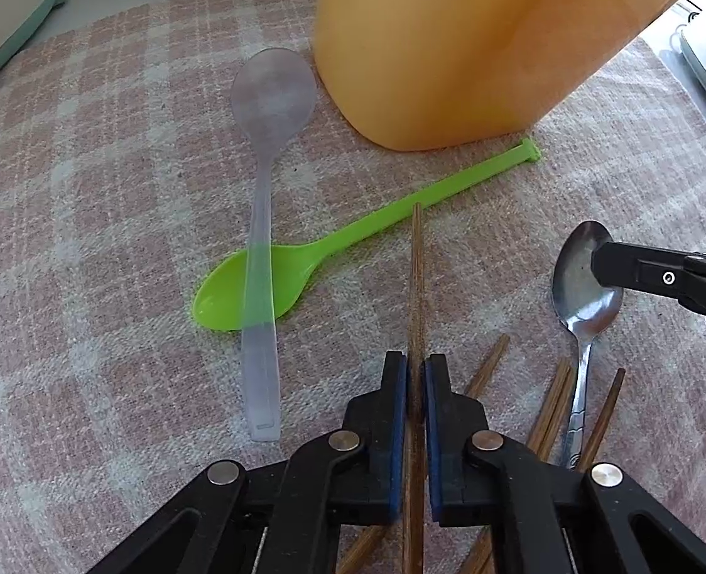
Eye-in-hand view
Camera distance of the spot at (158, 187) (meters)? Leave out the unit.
0.132
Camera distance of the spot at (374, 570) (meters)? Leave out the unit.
0.108
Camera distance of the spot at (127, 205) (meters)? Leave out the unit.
0.128
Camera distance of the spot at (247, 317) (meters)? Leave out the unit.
0.119
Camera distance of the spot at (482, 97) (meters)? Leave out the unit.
0.125
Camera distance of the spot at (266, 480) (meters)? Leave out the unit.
0.076
